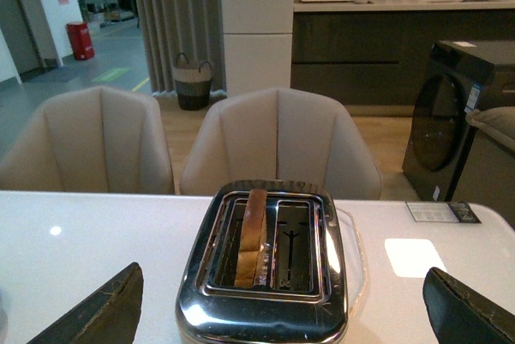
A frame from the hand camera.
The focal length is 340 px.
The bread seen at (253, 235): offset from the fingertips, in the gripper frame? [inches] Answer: 0.4 inches to the left / 4.9 inches down / 7.6 inches forward
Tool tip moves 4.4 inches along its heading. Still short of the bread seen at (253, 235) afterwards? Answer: yes
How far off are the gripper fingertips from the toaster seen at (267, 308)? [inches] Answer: 8.0 inches
